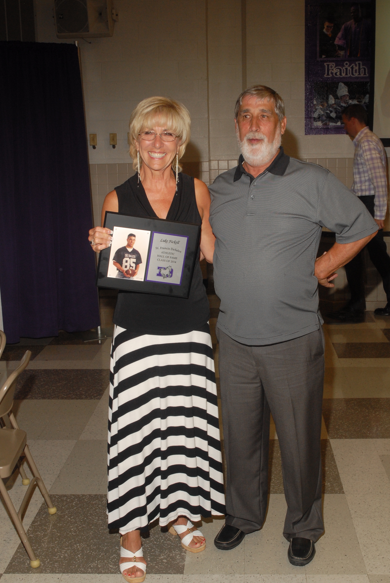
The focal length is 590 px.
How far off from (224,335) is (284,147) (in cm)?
498

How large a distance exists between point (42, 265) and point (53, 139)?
1013mm

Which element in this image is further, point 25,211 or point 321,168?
point 25,211

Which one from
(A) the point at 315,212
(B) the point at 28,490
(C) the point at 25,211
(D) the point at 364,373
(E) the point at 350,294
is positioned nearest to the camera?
(A) the point at 315,212

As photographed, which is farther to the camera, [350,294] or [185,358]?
[350,294]

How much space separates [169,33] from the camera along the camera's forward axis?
6.17m

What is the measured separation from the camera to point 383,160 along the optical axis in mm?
5172

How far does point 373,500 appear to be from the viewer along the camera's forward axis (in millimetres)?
2504

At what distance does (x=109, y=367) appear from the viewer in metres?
4.25

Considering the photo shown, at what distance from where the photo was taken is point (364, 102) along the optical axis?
6331mm

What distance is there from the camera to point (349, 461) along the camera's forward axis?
9.32ft

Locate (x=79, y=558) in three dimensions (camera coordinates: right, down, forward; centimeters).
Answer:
(-43, 100, 221)

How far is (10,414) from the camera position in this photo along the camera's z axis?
2.53 m

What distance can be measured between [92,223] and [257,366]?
3249mm

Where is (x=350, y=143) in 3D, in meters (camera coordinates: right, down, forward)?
(1.71, -1.63, 6.43)

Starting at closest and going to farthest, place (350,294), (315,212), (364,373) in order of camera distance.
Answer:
(315,212)
(364,373)
(350,294)

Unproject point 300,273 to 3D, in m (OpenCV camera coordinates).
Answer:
(0.35, -0.06, 1.95)

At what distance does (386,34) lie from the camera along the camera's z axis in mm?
6174

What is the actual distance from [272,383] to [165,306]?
18.0 inches

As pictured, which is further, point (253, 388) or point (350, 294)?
point (350, 294)

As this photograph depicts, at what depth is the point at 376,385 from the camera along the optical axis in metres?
3.77

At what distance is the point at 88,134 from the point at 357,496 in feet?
16.5

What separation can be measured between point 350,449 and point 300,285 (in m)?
1.36
